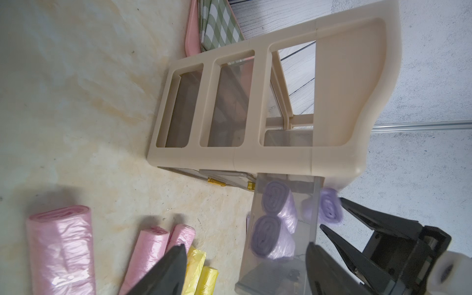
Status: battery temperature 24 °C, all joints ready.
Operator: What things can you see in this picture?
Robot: A beige plastic rack with open compartments, pink, yellow and purple rolls, a green checked cloth and part of a black gripper on a pale tabletop.
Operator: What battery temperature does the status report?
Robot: 24 °C
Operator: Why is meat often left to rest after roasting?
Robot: Resting lets the juices settle back through the meat, so less runs out when it is cut.
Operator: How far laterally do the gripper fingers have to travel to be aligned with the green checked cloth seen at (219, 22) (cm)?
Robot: 4.7 cm left
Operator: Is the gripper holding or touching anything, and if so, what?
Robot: It seems to be at a clear drawer or bin.
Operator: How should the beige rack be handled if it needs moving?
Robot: Hold its solid frame and keep it level.
